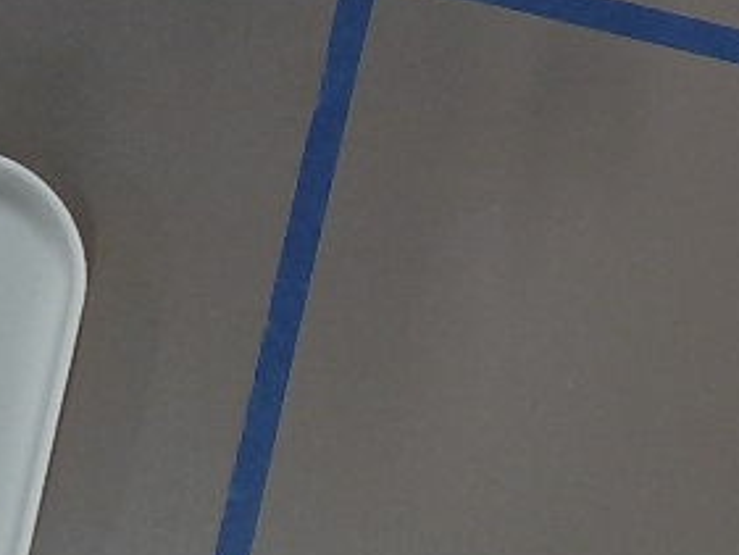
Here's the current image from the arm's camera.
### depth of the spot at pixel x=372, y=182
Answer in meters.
0.35m

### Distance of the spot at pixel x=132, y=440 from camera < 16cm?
no

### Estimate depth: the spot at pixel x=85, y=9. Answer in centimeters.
33cm

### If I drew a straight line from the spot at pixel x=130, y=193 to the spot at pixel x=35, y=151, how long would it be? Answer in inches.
1in

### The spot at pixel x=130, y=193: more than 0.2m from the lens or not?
yes

